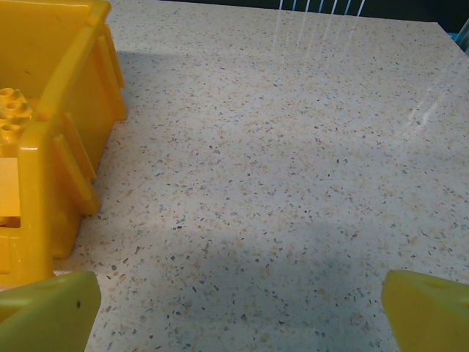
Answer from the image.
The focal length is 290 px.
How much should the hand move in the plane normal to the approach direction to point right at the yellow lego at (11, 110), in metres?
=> 0.137 to the left, 0.034 up
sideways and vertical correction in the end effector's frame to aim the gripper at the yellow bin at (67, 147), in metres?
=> 0.080 to the left, 0.027 up
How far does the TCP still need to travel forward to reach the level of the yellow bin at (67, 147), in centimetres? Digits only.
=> 5.7
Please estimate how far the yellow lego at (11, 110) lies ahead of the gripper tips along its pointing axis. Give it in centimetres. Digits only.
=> 10.3
